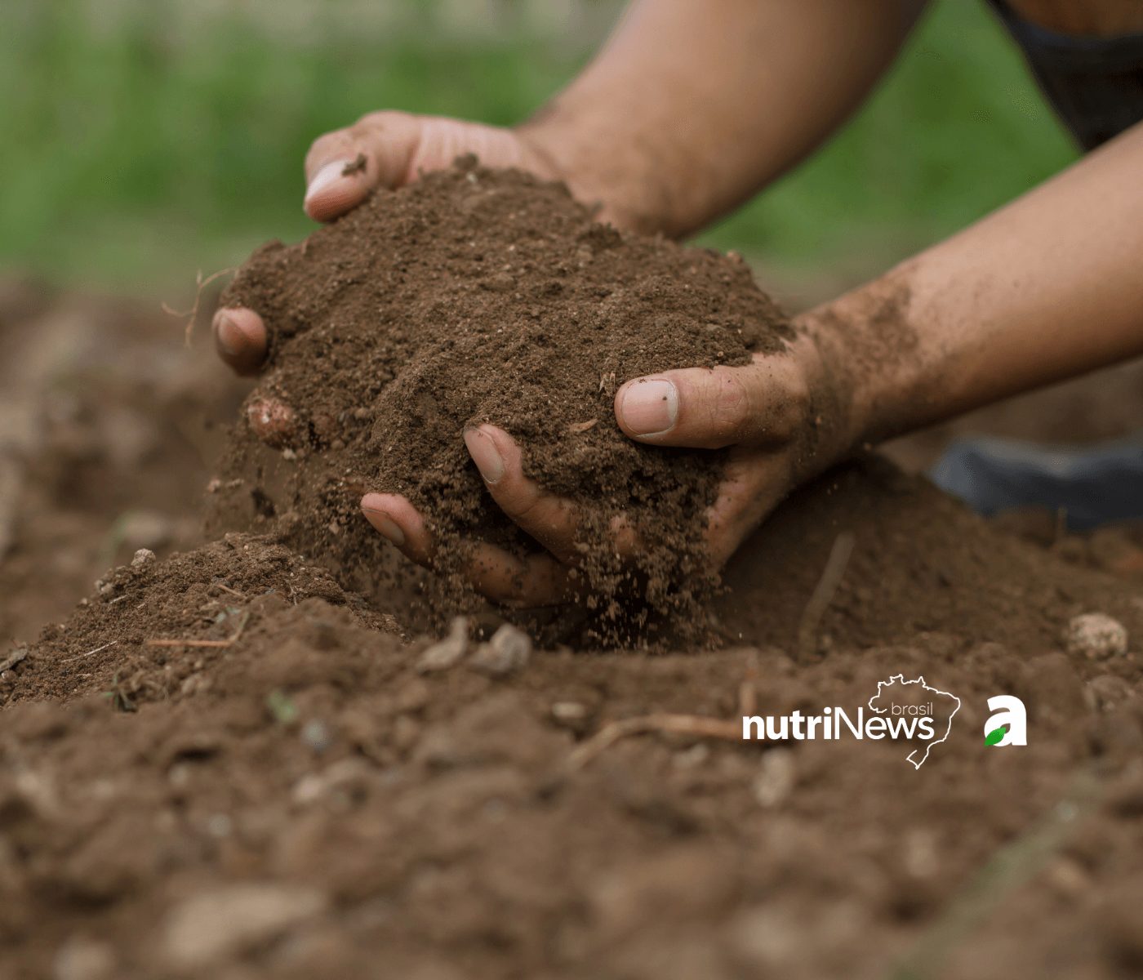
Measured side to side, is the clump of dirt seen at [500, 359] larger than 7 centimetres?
yes
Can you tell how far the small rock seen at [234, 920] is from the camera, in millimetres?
about 364 millimetres
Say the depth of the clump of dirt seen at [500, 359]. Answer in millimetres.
about 543 millimetres
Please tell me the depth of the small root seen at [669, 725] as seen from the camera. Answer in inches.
about 16.8 inches
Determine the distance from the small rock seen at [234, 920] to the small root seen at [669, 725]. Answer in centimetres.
about 12.2 centimetres
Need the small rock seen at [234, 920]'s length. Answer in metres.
about 0.037 metres
